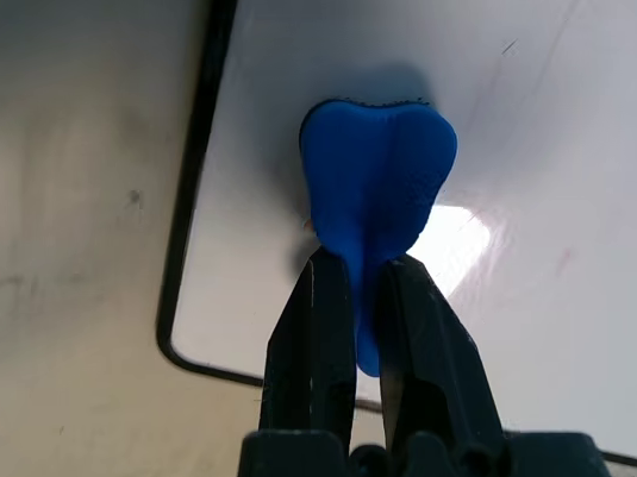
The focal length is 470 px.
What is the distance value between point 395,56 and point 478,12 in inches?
0.84

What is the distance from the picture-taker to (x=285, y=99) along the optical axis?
119 millimetres

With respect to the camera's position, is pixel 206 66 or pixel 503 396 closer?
pixel 206 66

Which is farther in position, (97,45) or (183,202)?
(183,202)

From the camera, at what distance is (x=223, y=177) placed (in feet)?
0.422

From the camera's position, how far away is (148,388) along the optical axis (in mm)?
157

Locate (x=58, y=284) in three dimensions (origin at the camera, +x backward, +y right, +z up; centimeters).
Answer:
(-11.6, -6.4, -1.1)

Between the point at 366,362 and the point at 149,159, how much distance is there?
0.074 m

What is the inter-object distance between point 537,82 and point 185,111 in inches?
3.50

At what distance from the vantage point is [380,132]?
4.01 inches

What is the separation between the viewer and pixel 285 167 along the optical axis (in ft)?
0.422

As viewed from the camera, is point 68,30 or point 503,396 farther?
point 503,396

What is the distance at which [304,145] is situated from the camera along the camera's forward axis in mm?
104

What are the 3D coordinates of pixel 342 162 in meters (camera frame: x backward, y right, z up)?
(-0.105, 0.005, 0.017)

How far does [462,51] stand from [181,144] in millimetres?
74

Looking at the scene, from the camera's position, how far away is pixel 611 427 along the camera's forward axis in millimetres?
181

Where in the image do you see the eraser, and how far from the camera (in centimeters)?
[378,170], 10.5 centimeters

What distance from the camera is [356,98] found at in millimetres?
120
